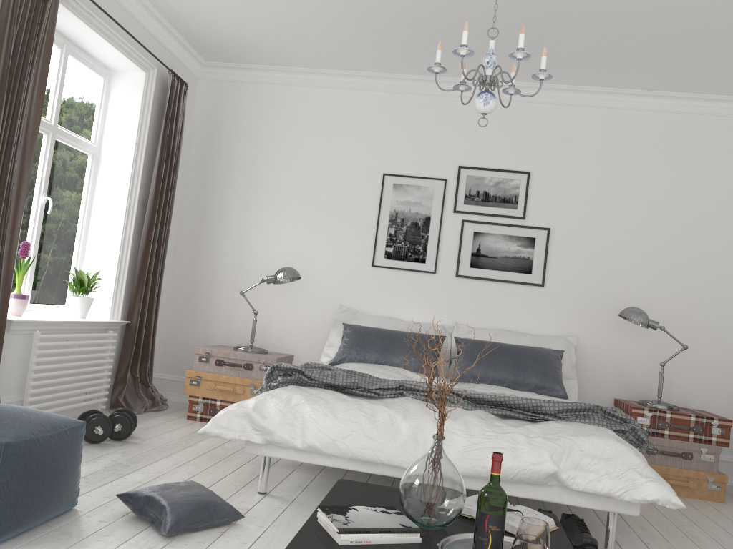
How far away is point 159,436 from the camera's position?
4.15 m

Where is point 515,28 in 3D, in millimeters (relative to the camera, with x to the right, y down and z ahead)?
(1018, -1690, 4351)

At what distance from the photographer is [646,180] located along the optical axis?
5.15m

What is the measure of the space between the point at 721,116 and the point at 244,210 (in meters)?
4.03

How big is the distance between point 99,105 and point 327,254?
214 cm

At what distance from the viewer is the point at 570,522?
300 cm

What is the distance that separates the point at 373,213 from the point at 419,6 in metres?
1.79

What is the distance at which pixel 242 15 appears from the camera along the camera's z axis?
4.67 meters

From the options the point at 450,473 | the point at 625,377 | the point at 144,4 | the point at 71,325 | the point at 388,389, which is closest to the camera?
the point at 450,473

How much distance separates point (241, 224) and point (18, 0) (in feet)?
8.44

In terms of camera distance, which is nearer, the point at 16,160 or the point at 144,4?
the point at 16,160

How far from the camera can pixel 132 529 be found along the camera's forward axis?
8.22 ft

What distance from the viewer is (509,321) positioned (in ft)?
17.1

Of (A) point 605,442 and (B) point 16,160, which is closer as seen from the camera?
(A) point 605,442

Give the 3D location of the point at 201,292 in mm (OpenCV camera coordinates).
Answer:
(-1457, 161, 5605)

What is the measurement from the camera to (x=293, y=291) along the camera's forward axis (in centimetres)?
549

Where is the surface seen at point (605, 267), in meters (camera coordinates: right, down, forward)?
(1.94, -0.06, 5.14)

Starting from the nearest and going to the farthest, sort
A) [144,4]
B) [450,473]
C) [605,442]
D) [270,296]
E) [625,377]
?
[450,473], [605,442], [144,4], [625,377], [270,296]

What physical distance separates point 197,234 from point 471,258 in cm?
241

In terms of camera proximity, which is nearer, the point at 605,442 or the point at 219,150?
the point at 605,442

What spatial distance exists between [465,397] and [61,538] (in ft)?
6.59

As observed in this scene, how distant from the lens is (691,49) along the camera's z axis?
434cm

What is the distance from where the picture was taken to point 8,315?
390cm
